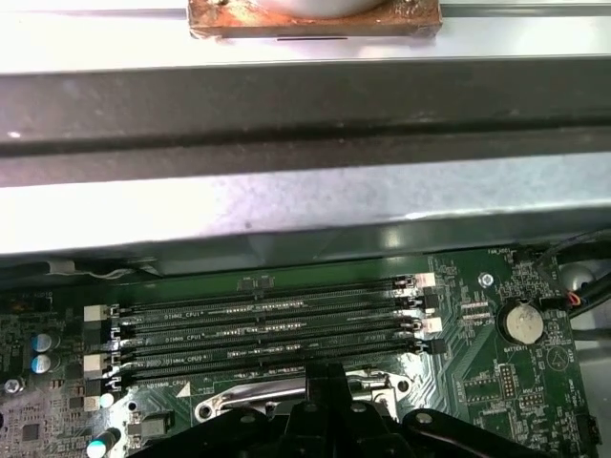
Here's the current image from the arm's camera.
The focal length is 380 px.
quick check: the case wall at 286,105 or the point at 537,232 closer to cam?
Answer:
case wall at 286,105
